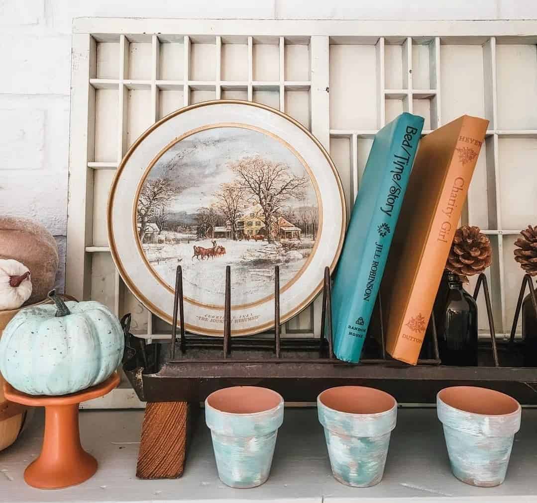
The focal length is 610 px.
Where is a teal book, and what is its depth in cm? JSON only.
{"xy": [371, 232], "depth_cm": 49.6}
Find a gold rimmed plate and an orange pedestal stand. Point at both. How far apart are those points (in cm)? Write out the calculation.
Gold rimmed plate: at (226, 215), depth ≈ 64.0 cm
Orange pedestal stand: at (60, 436), depth ≈ 47.9 cm
Offset in the image plane ≈ 21.9 cm
Depth offset = 64.0 - 47.9 = 16.1 cm
Distance = √(offset in the image plane² + depth offset²) = √(21.9² + 16.1²) = 27.2 cm
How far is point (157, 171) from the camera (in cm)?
63.0
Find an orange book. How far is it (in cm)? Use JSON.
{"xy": [428, 231], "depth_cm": 49.0}
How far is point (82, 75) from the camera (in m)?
0.644
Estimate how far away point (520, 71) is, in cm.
67.7
